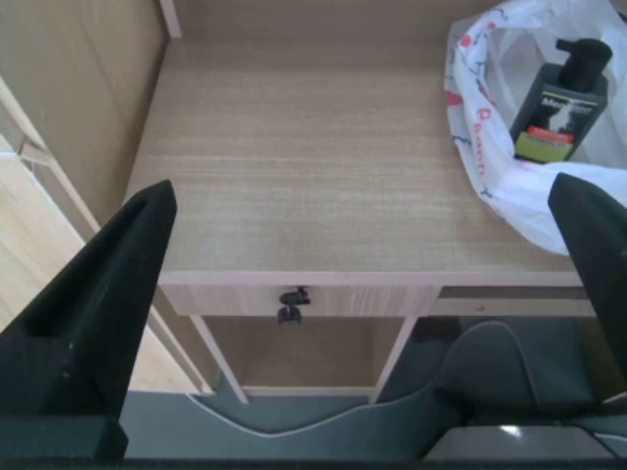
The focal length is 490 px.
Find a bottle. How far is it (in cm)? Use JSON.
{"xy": [566, 102], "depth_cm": 42.4}
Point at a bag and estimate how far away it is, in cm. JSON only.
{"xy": [502, 43], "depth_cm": 57.2}
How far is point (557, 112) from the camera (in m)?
0.436
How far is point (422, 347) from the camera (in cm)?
108.3
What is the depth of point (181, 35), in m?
0.594
